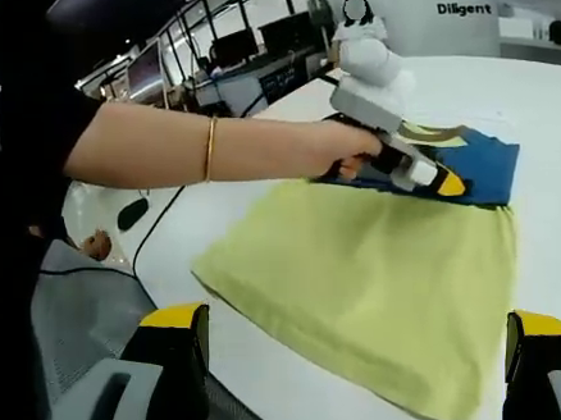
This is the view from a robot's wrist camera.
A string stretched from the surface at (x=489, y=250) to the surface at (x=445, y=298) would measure 7 cm.
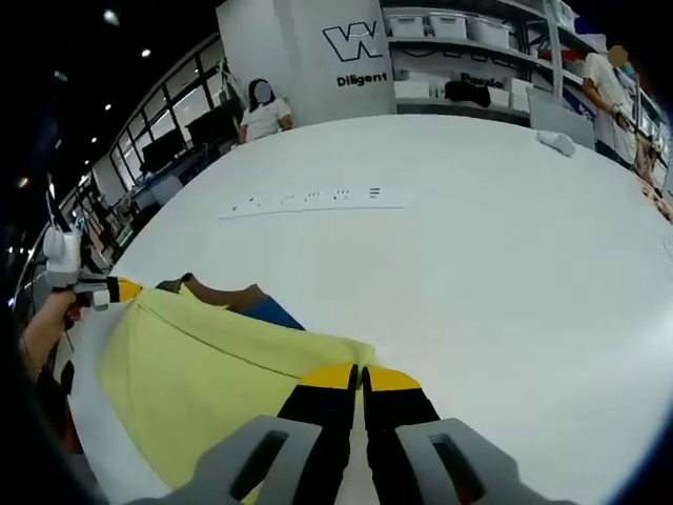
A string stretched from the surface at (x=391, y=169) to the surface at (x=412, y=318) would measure 24 cm.
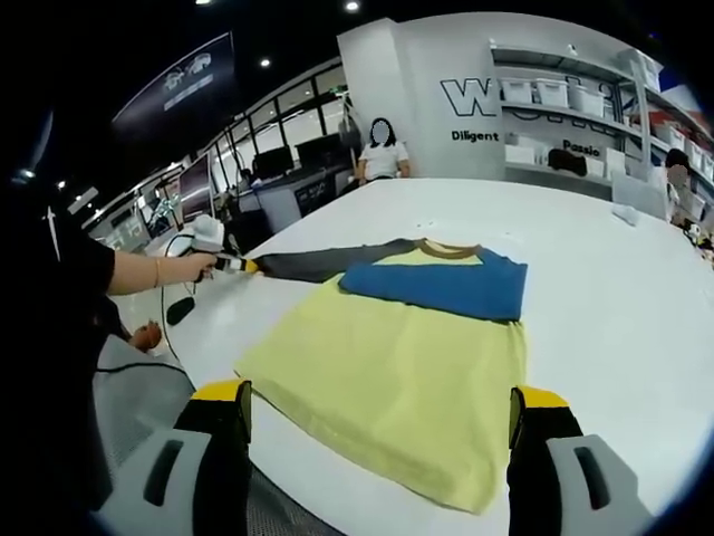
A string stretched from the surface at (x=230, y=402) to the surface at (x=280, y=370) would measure 22 cm.
